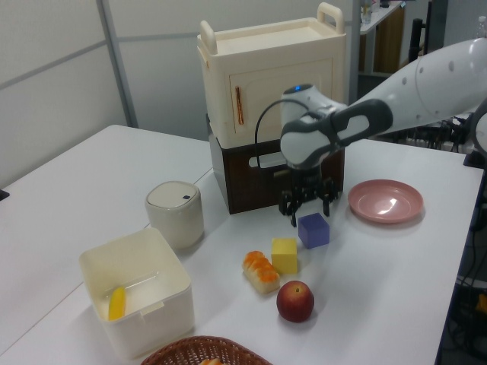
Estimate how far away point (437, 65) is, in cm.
70.7
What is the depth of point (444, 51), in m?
0.710
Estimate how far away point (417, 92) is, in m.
0.735
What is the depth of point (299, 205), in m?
1.123
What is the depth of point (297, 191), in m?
1.111
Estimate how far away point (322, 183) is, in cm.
112.5
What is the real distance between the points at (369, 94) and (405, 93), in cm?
6.5
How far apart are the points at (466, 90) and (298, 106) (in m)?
0.373
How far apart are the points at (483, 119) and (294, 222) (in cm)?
59.0
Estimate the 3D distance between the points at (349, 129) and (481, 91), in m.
0.216
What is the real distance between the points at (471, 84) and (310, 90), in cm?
36.7
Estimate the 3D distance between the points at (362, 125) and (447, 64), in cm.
16.4
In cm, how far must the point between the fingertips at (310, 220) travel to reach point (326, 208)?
4.8
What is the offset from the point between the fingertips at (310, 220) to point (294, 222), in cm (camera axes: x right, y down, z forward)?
-4.3, 0.3, -2.6
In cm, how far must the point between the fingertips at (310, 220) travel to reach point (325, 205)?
5.2
